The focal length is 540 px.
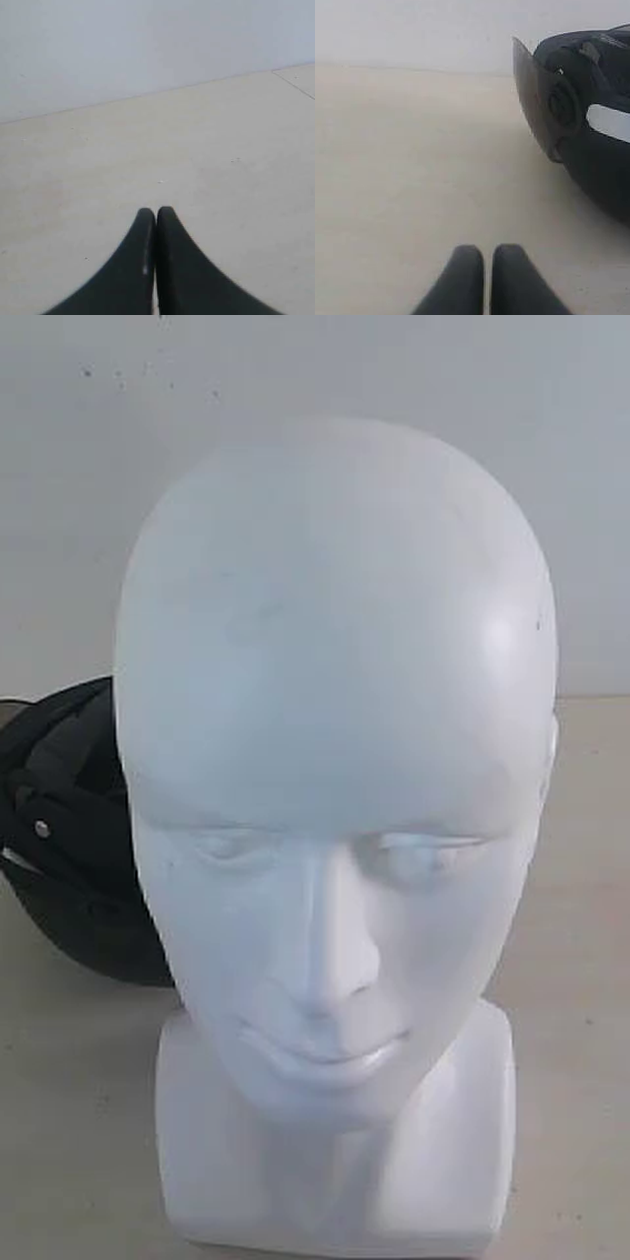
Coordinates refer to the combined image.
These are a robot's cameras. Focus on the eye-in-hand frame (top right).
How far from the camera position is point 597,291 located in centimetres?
38.3

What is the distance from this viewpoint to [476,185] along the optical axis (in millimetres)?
484

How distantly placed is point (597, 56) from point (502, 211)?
16.0 cm

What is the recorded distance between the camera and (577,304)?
371 mm

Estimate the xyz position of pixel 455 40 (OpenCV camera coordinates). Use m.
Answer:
(-0.021, -0.143, 0.670)

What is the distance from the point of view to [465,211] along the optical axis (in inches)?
17.71

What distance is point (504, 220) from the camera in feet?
1.457

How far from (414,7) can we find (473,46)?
0.085 meters

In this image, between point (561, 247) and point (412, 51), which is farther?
point (412, 51)

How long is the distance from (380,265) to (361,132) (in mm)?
194

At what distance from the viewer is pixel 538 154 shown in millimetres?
542

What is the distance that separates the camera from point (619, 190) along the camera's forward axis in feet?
1.159

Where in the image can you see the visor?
(527, 79)

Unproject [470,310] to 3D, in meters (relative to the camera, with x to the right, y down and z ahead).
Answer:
(0.000, 0.024, 0.086)

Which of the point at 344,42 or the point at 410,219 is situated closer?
the point at 410,219

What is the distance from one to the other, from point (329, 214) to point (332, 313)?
10.3 cm

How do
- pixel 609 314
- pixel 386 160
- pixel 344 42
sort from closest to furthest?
pixel 609 314, pixel 386 160, pixel 344 42

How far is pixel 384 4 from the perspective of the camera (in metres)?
0.641
